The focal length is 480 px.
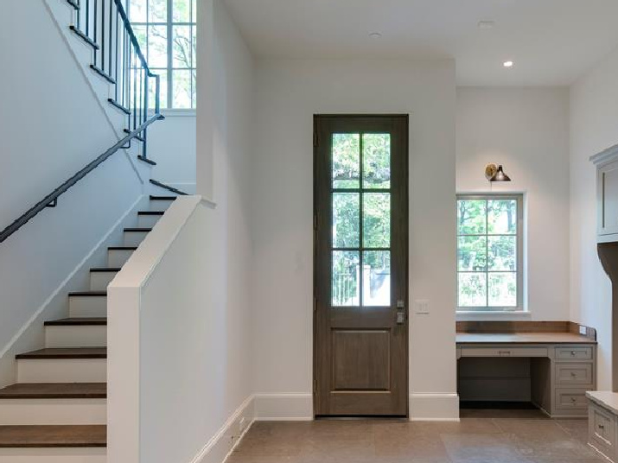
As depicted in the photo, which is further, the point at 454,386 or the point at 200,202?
the point at 454,386

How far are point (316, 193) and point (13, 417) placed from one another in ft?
8.87

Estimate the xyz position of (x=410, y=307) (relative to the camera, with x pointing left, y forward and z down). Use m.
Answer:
(-0.91, 4.21, 0.69)

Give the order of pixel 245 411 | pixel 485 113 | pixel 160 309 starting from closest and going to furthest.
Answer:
pixel 160 309 → pixel 245 411 → pixel 485 113

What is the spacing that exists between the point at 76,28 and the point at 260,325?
103 inches

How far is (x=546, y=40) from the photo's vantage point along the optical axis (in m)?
3.85

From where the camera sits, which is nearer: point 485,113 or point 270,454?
point 270,454

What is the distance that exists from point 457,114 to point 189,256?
3.30 m

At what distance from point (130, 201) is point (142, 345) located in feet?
8.11

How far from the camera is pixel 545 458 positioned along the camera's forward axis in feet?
10.4

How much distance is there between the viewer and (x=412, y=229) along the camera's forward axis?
4254 millimetres

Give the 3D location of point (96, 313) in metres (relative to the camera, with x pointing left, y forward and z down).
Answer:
(1.40, 3.41, 0.56)

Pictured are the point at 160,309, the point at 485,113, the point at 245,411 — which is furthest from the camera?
the point at 485,113

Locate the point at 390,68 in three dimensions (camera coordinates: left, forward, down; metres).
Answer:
(-0.75, 4.41, -1.47)

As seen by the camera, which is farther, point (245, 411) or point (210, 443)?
point (245, 411)

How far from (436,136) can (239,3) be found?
6.27 feet

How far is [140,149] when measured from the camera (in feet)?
15.9

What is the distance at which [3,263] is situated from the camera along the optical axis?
2.87 m

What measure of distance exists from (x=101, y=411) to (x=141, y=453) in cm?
61

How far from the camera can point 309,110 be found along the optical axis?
4481 millimetres

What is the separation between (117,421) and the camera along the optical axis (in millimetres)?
2112

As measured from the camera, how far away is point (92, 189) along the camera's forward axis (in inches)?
150

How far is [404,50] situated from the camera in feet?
13.8
